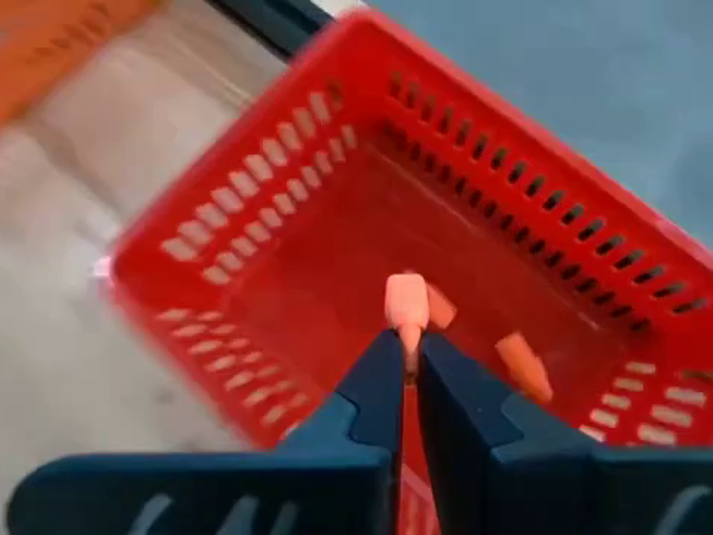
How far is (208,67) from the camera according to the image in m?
0.20

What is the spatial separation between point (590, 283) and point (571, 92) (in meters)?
0.08

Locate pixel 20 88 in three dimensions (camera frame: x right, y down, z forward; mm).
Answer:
(-136, -72, 195)

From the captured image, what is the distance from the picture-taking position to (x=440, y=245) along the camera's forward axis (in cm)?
18.3

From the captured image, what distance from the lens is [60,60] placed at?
19.9 cm

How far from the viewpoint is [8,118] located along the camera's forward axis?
0.662 feet

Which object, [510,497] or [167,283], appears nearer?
[510,497]

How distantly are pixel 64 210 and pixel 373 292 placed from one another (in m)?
0.13

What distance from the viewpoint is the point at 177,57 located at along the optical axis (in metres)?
0.21

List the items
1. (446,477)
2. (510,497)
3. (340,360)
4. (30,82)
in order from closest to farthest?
(510,497)
(446,477)
(340,360)
(30,82)

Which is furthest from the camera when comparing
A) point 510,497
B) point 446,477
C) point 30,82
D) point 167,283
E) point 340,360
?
point 30,82

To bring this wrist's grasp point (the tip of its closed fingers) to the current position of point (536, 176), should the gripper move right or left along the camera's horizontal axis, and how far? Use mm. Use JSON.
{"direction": "right", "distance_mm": 41}

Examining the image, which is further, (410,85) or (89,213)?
(89,213)

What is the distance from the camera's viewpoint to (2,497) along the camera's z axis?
171mm

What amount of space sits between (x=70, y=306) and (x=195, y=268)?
62 mm

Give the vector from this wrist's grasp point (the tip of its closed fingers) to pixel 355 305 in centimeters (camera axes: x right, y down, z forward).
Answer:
(-1.3, -0.5, 7.1)

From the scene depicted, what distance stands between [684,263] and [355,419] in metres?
0.11

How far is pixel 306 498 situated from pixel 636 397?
0.508 ft

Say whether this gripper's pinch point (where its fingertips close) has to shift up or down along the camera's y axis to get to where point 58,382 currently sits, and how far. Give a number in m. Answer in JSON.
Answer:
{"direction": "down", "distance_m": 0.024}

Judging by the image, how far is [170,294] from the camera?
0.15 meters

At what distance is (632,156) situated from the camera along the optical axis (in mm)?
186

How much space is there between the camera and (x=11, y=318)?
0.607 feet

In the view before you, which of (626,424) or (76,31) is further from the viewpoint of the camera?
(76,31)

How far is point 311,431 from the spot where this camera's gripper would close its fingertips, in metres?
0.05

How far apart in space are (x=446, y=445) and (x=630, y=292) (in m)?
0.11

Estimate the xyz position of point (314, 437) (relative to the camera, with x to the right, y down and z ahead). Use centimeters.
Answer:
(-0.5, 2.2, 6.1)

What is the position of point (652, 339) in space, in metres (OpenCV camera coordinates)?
(0.101, 0.025, 0.161)
